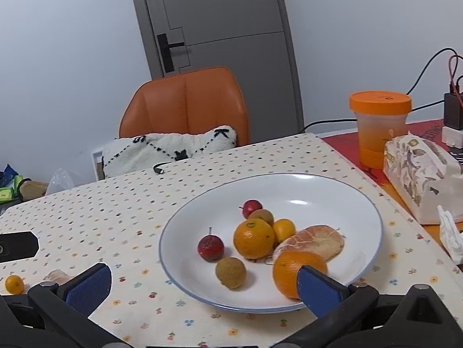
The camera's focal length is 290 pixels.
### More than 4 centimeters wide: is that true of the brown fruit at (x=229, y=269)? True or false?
false

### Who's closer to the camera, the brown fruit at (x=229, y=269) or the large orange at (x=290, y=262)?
large orange

